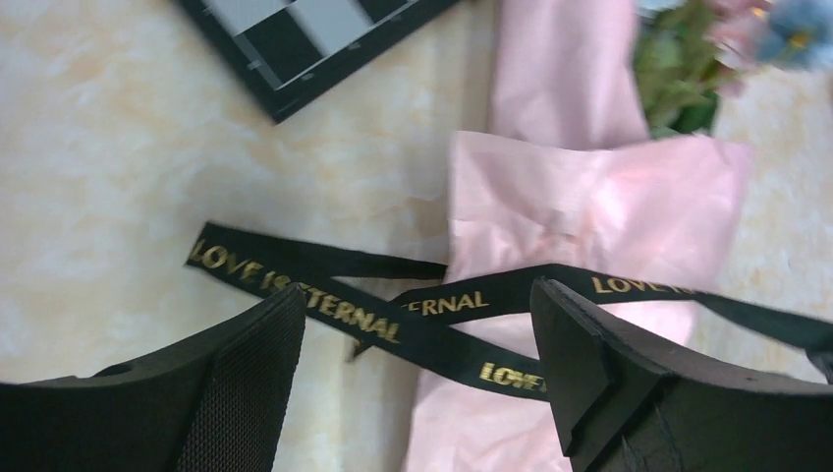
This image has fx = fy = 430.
Input: With the black gold-lettered ribbon near (255, 261) as the goal, is the required motion of the bouquet near (709, 41) to the left or to the right in the image?
Output: left
Input: In this photo, would you say the bouquet near (709, 41) is down or up from the black gold-lettered ribbon near (255, 261)?
Output: up
